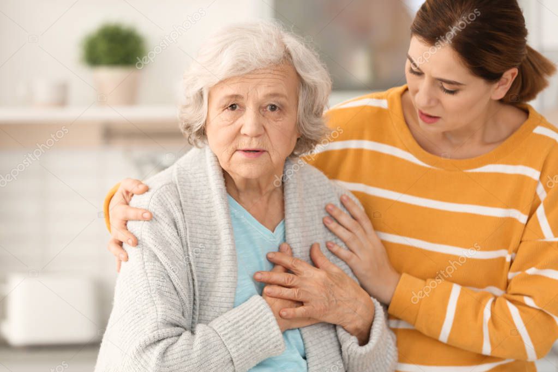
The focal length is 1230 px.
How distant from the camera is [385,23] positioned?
19.9 ft

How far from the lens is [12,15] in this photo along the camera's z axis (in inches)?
246

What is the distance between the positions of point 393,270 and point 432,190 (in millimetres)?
239

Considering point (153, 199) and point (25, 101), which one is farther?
point (25, 101)

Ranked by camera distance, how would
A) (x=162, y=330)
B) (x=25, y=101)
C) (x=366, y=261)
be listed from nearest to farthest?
(x=162, y=330) < (x=366, y=261) < (x=25, y=101)

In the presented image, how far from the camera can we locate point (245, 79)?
2.63 metres

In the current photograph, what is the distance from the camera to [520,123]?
3.17 metres

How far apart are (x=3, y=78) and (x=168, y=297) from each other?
4.09 m

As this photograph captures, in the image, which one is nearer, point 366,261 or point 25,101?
point 366,261

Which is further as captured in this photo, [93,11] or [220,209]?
[93,11]

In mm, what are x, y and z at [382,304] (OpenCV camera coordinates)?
(261, 299, 3088)

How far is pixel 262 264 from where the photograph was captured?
9.16 feet

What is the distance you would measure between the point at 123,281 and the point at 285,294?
0.36 metres

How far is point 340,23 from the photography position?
601cm

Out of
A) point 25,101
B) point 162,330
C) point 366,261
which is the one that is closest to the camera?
point 162,330

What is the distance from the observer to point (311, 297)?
8.86 feet

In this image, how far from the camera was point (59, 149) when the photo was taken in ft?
21.0

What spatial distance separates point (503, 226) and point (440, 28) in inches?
21.9

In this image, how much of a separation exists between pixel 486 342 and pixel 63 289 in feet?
11.3

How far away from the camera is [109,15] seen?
20.7ft

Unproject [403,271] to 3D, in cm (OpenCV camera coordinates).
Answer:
(32, 22, 318)

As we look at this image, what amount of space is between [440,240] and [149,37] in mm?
3557

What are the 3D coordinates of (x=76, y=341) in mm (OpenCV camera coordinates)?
(-1003, 769, 6074)
